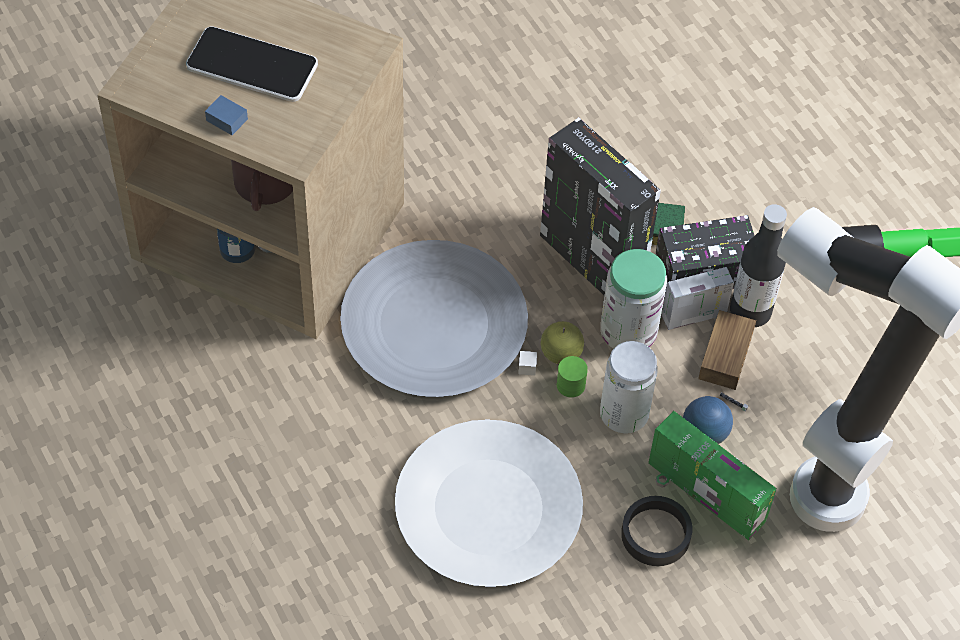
Need depth of the cube @ 527,363 from the camera.
[a] 2.76 m
[b] 4.61 m
Answer: [a]
i need the depth for the plate @ 434,318
[a] 4.42 m
[b] 1.80 m
[c] 2.82 m
[d] 1.15 m
Answer: [c]
How far apart are the plate @ 434,318 and the cube @ 527,363 in real space, point to point?
[a] 0.23 m
[b] 0.35 m
[c] 0.15 m
Answer: [c]
From where this photo was taken, how far away is the jar @ 633,298?
[a] 2.69 m
[b] 0.91 m
[c] 1.57 m
Answer: [a]
Does the gap between the lens and the spot at 361,295 exceed 6 m?
[a] No
[b] Yes
Answer: [a]
From where this photo was taken, how far away is the spot at 827,556?
[a] 2.64 m
[b] 12.71 m
[c] 1.20 m
[d] 5.79 m
Answer: [a]
What's the depth of the spot at 285,443 in this frame?
[a] 1.88 m
[b] 2.71 m
[c] 1.31 m
Answer: [b]
quick q: the spot at 433,254 under 6.1 m from the cam?
[a] Yes
[b] No
Answer: [a]
